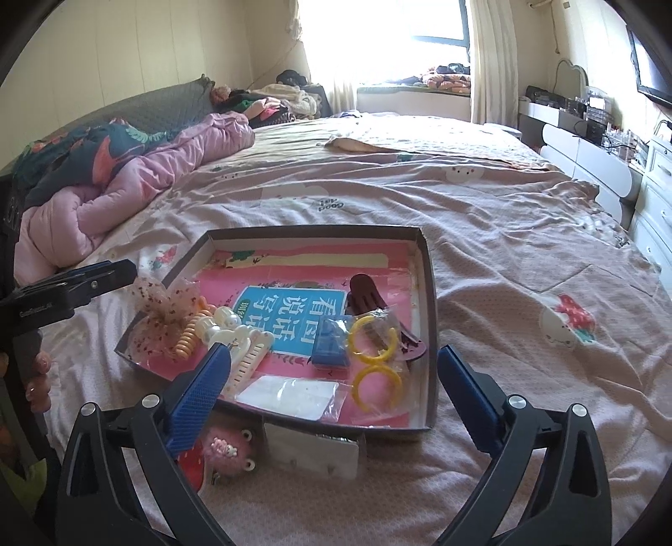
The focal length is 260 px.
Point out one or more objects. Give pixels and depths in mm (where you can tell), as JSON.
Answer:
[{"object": "clear packet", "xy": [313, 455]}, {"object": "shallow box", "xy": [426, 269], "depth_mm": 242}, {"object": "pink plush clip", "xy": [227, 452], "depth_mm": 132}, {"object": "bed", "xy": [482, 219], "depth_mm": 339}, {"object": "yellow hoops", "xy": [373, 360]}]

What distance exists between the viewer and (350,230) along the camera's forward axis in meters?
0.311

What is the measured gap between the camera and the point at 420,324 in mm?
227

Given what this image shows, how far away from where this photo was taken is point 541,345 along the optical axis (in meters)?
0.177

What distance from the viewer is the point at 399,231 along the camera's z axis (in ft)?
0.970

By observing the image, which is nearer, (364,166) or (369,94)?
(364,166)

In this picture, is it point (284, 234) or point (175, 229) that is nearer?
point (284, 234)

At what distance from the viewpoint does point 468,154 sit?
630 millimetres

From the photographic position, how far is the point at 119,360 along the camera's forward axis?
217mm

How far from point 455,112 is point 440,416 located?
2.815 meters

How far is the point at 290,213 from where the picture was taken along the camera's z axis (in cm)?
43.5

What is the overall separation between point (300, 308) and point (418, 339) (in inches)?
4.73

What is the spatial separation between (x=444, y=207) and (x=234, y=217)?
1.202ft

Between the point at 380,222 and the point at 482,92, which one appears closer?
the point at 380,222

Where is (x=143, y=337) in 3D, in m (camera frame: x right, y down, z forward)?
(-0.197, 0.065, 0.210)

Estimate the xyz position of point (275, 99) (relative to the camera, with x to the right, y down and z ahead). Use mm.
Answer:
(-486, -1481, 1760)

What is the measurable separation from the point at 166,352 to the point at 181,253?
216 millimetres

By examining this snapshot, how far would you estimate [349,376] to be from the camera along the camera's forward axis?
0.651 ft
